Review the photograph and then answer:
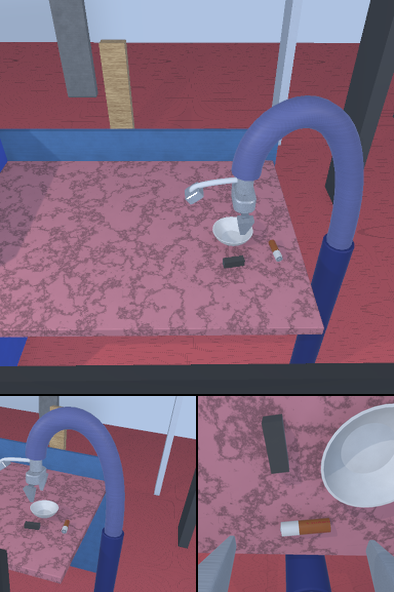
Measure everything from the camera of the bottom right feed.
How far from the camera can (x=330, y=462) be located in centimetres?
25.3

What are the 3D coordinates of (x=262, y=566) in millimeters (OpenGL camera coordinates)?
(-234, -503, -1536)

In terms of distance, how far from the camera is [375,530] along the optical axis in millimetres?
349

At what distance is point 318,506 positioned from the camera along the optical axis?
31.5 centimetres

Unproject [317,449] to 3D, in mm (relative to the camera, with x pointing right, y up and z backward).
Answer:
(25, 52, -262)

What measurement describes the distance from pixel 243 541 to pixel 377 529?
0.687 ft

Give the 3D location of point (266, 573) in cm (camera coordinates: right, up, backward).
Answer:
(-21.5, -57.2, -158.9)

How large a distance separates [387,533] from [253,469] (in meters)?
0.231

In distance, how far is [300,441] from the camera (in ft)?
0.838

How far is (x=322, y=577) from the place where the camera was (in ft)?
1.422

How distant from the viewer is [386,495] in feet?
0.895

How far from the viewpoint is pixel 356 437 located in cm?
25.2

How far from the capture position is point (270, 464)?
24.6cm

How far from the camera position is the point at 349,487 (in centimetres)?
27.6

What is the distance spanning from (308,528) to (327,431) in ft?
0.443

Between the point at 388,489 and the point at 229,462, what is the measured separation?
0.194 metres
